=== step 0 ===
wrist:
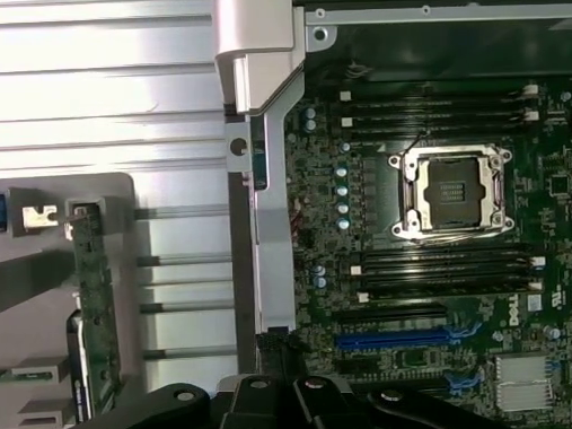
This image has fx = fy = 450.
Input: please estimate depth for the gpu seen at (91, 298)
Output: Depth: 29.8cm.
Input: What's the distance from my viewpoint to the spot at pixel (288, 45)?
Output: The camera is 20.4cm from the spot at pixel (288, 45).
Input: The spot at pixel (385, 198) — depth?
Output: About 36.3cm from the camera.
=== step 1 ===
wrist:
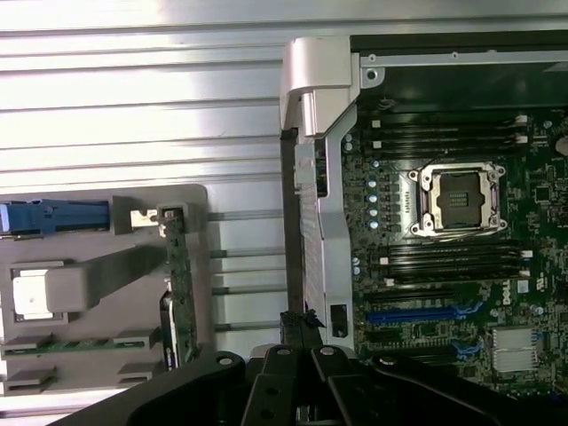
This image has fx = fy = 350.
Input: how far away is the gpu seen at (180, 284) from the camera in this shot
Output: Depth: 31.1cm.
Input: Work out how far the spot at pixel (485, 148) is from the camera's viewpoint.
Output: The depth is 35.6cm.
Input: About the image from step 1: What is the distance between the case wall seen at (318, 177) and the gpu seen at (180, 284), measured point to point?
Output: Somewhere around 16.8cm.
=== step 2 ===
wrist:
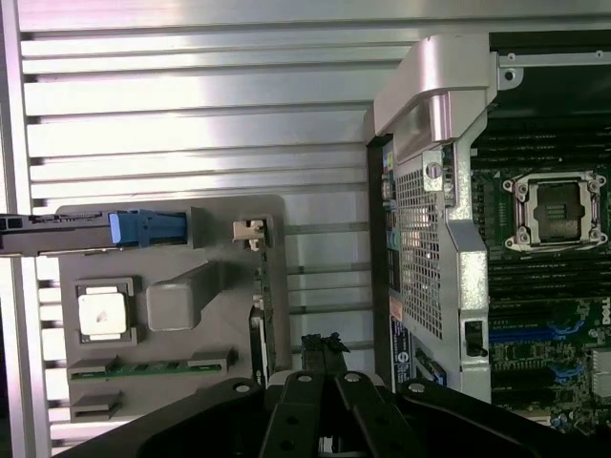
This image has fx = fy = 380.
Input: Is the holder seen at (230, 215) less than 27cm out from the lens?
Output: No.
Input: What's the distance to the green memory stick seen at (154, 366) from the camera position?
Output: It's roughly 35.1cm from the lens.
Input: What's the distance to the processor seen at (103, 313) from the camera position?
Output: It's roughly 34.5cm from the lens.
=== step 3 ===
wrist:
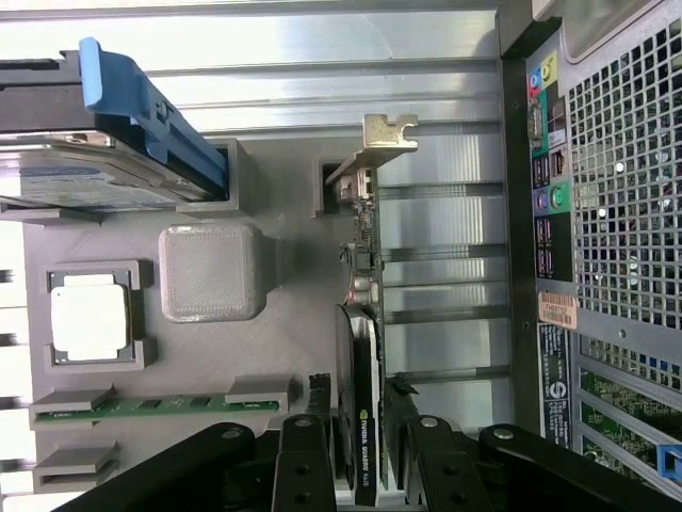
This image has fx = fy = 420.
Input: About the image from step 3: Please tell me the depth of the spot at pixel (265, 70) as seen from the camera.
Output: That's 26.6cm.
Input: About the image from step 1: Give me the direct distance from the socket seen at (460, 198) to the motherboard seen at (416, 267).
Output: roughly 8.4cm
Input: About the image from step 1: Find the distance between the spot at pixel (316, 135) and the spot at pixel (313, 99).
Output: 2.1cm or so.
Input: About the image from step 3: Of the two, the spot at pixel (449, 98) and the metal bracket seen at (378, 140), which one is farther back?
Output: The spot at pixel (449, 98), it's more distant.
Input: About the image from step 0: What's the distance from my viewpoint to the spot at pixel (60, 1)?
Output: The camera is 35.4cm from the spot at pixel (60, 1).
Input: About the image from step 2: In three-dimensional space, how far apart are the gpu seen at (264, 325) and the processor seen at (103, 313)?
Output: I get 16.4cm.
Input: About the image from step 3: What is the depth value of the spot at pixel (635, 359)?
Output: I'd estimate 19.3cm.
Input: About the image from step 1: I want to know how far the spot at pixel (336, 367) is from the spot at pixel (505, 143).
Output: About 35.3cm apart.
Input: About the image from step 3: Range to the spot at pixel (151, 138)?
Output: Roughly 13.0cm from the viewpoint.
